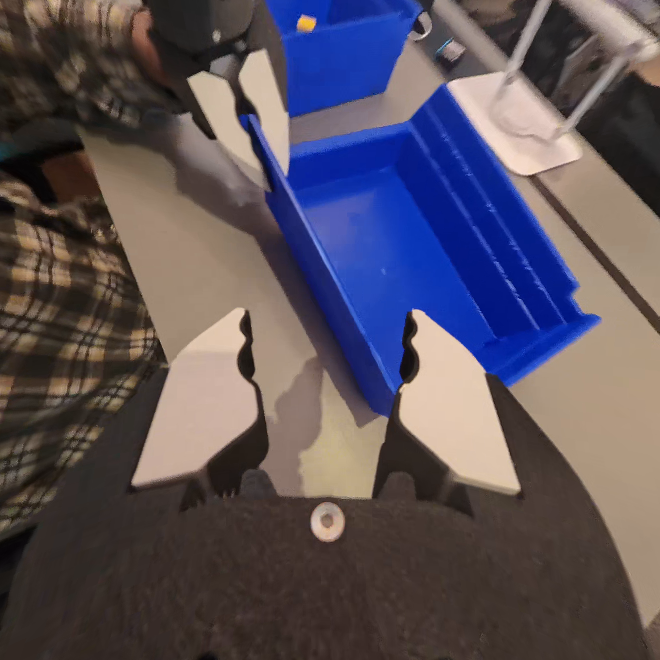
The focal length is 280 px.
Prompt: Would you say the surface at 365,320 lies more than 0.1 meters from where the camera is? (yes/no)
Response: yes

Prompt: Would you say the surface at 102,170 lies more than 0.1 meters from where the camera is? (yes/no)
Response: yes

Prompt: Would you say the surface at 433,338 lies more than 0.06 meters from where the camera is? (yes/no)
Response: yes

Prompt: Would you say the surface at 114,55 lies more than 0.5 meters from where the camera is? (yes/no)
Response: no

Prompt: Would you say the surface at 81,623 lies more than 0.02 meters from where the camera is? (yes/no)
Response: yes

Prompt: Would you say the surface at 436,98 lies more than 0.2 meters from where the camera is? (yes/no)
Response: yes

